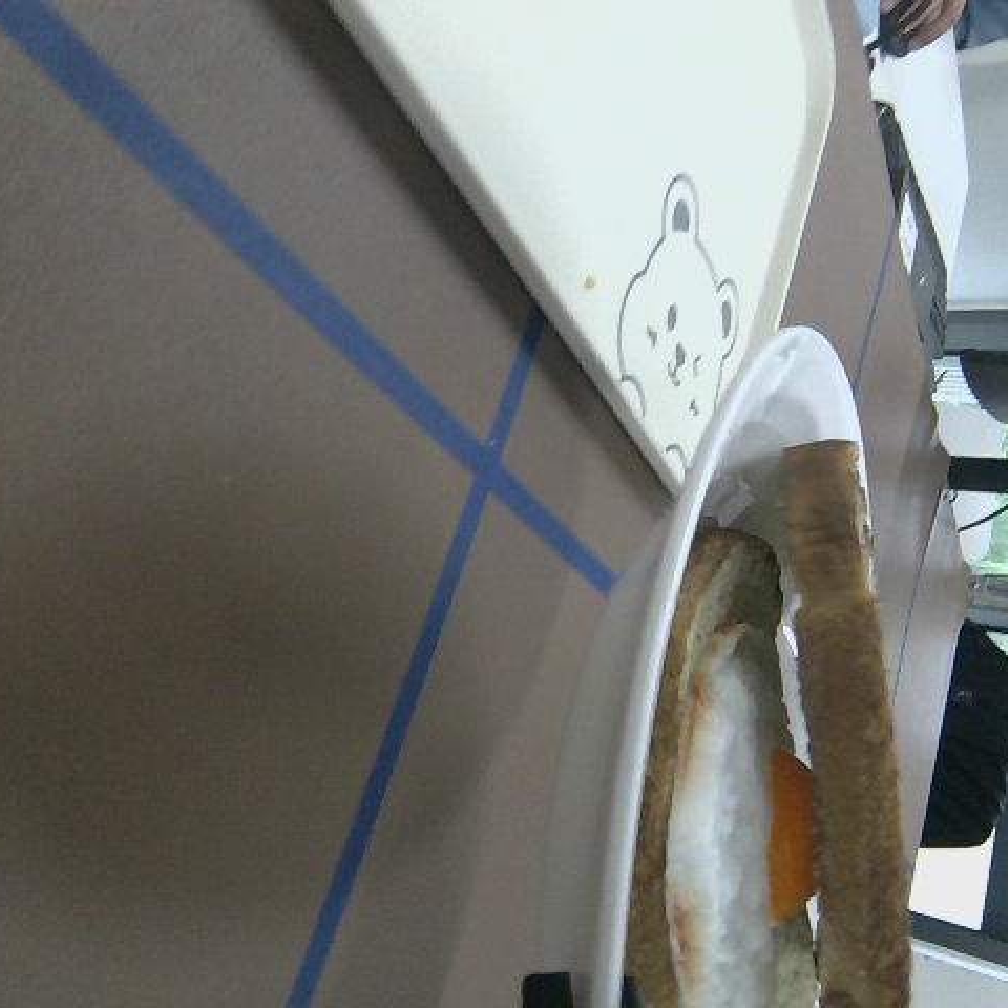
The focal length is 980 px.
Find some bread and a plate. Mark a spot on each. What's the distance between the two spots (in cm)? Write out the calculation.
Bread: pixel (843, 673), depth: about 19.3 cm
Plate: pixel (792, 397), depth: about 21.2 cm
Offset in the image plane: about 5.7 cm
Depth offset = 21.2 - 19.3 = 1.9 cm
Distance = sqrt(offset in the image plane^2 + depth offset^2) = sqrt(5.7^2 + 1.9^2) = 6.0 cm
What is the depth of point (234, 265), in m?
0.208
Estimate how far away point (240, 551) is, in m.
0.218
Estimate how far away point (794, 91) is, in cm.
48.4
